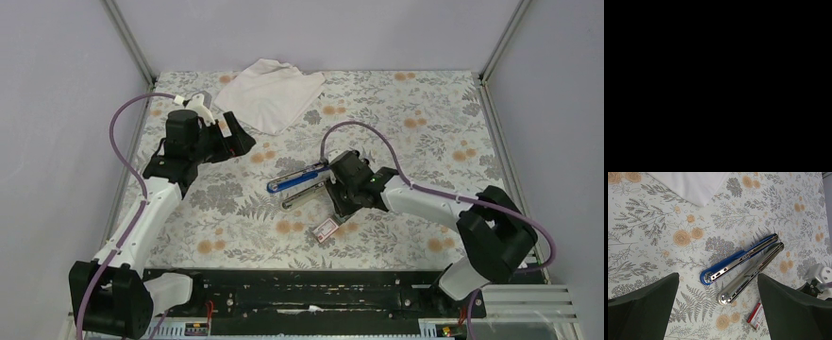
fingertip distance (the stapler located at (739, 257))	0.22 meters
